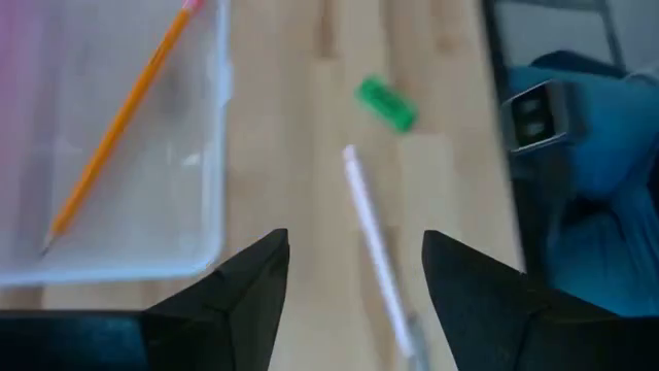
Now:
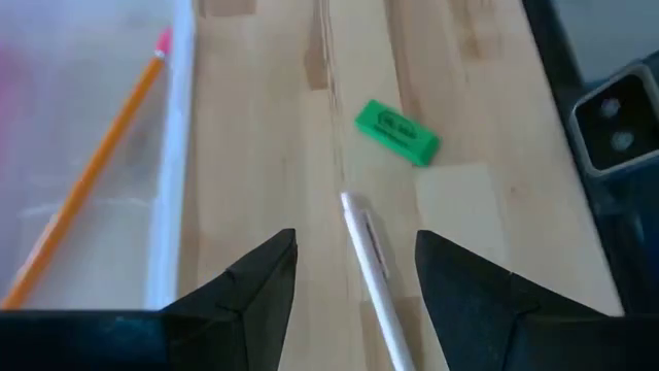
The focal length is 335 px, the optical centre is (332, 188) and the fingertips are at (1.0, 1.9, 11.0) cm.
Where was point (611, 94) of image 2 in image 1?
[530, 96]
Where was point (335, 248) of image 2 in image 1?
[338, 188]
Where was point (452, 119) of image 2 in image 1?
[427, 97]
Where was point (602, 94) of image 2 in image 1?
[524, 96]
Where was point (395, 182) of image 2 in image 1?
[383, 144]
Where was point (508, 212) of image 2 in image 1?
[458, 171]
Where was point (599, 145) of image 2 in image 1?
[520, 130]
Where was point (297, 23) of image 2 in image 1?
out of view
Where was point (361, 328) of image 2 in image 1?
[356, 247]
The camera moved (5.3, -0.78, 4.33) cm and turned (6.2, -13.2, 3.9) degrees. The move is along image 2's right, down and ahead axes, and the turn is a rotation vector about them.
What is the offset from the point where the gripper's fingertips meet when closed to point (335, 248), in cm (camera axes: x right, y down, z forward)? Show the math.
Same point in image 1: (338, 188)
Lens distortion: small
Corrected for the turn = (338, 188) rotated by (-6.2, 13.2, -3.9) degrees = (418, 222)
Disparity in x = 418 - 335 = 83 px
Pixels from centre = 418 - 332 = 86 px
Depth = (focal length * move right - pixels from centre * move ahead) / disparity = (335 * 5.3 - 86 * 4.33) / 83 = (1775.5 - 372.38) / 83 = 1403.12 / 83 = 16.9 cm
Right of the camera = (x - centre x) * depth / focal length = (335 - 332) * 16.9 / 335 = 0.2 cm
Down from the camera = (y - centre y) * depth / focal length = (248 - 188) * 16.9 / 335 = 3.0 cm
Offset = (right, down, depth) - fingertips = (0.2, 3.0, 16.9) - (1.0, 1.9, 11.0) = (-0.8, 1.1, 5.9) cm
Between the fingers? no
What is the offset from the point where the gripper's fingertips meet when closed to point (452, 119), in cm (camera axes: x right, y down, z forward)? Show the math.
Same point in image 1: (427, 97)
Lens distortion: small
Corrected for the turn = (427, 97) rotated by (-6.2, 13.2, -3.9) degrees = (508, 119)
Disparity in x = 508 - 452 = 56 px
Pixels from centre = 508 - 332 = 176 px
Depth = (focal length * move right - pixels from centre * move ahead) / disparity = (335 * 5.3 - 176 * 4.33) / 56 = (1775.5 - 762.08) / 56 = 1013.42 / 56 = 18.1 cm
Right of the camera = (x - centre x) * depth / focal length = (452 - 332) * 18.1 / 335 = 6.5 cm
Down from the camera = (y - centre y) * depth / focal length = (119 - 188) * 18.1 / 335 = -3.7 cm
Offset = (right, down, depth) - fingertips = (6.5, -3.7, 18.1) - (1.0, 1.9, 11.0) = (5.5, -5.6, 7.1) cm
Between the fingers? no
